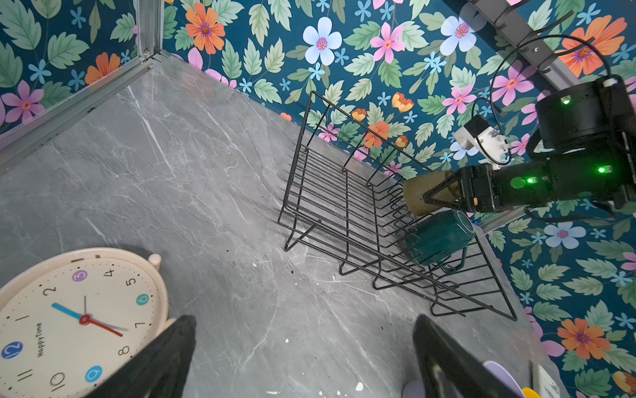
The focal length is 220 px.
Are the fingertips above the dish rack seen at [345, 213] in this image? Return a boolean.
False
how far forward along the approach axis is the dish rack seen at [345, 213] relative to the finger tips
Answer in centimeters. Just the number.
36.9
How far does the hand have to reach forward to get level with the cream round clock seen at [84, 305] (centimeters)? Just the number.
8.1
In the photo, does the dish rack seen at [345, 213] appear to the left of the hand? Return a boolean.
False
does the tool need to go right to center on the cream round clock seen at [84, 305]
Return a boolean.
False
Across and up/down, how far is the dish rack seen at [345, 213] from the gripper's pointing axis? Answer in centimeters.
right: 9.5 and down: 15.6
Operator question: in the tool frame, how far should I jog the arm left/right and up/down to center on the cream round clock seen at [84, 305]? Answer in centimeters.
left: 19.9 and down: 8.2
